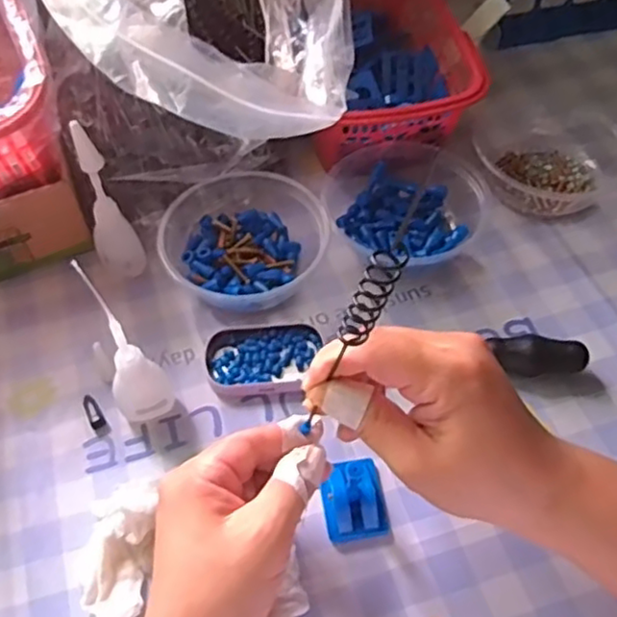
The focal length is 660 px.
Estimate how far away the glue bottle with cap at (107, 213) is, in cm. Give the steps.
Opposite edges: (68, 123), (136, 276)
Real size ≈ 11.3 cm
Apparent size = √((136 − 68)² + (276 − 123)²) = 167 px
Depth = focal length × real size ÷ apparent size = 660 × 11.3 ÷ 167 = 44.7 cm
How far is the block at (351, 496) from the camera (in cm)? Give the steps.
Opposite edges: (345, 461), (361, 540)
Real size ≈ 4.6 cm
Apparent size = √((361 − 345)² + (540 − 461)²) = 81 px
Depth = focal length × real size ÷ apparent size = 660 × 4.6 ÷ 81 = 37.5 cm
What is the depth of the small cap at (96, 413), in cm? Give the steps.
Opposite edges: (84, 395), (101, 429)
Real size ≈ 2.5 cm
Apparent size = √((101 − 84)² + (429 − 395)²) = 38 px
Depth = focal length × real size ÷ apparent size = 660 × 2.5 ÷ 38 = 43.4 cm
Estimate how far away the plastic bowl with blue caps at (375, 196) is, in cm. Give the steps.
Opposite edges: (324, 203), (489, 203)
Real size ≈ 12.1 cm
Apparent size = 489 − 324 = 165 px
Depth = focal length × real size ÷ apparent size = 660 × 12.1 ÷ 165 = 48.4 cm
